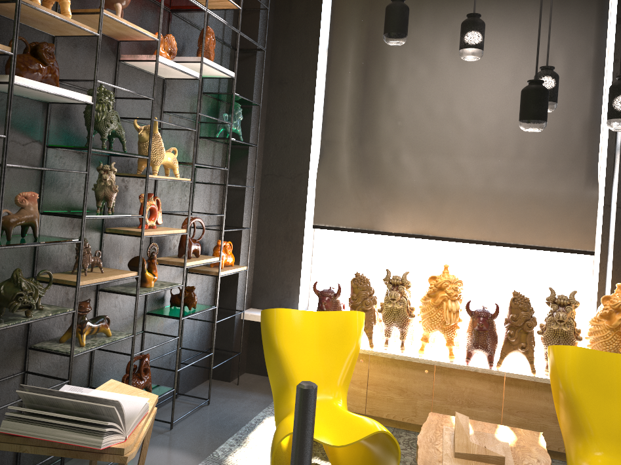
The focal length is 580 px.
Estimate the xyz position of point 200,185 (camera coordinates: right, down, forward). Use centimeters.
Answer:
(-84, -36, 442)

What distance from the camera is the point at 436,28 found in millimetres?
4514

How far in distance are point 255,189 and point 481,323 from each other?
7.13 ft

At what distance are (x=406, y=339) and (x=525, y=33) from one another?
2.49 m

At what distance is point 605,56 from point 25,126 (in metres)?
3.91

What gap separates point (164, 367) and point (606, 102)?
3.81 metres

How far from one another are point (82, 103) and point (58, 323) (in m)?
1.18

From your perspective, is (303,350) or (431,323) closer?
(303,350)

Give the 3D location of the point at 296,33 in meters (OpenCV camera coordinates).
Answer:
(-0.12, -1.72, 4.89)

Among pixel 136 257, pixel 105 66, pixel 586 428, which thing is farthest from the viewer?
pixel 136 257

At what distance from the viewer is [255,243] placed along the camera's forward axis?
507 centimetres

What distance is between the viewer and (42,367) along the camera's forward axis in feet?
10.1

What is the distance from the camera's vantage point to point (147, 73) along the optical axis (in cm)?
363

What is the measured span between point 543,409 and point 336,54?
3093mm

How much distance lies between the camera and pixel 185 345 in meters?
4.48

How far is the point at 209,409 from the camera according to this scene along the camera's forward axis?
14.0ft

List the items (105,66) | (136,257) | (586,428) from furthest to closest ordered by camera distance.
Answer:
1. (136,257)
2. (105,66)
3. (586,428)

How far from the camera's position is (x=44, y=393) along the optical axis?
229 centimetres

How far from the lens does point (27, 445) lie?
2.25 m

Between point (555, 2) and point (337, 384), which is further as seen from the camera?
point (555, 2)

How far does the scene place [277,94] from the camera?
4962 mm

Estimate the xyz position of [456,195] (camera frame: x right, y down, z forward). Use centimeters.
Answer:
(115, -29, 452)

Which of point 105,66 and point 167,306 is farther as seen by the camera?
point 167,306
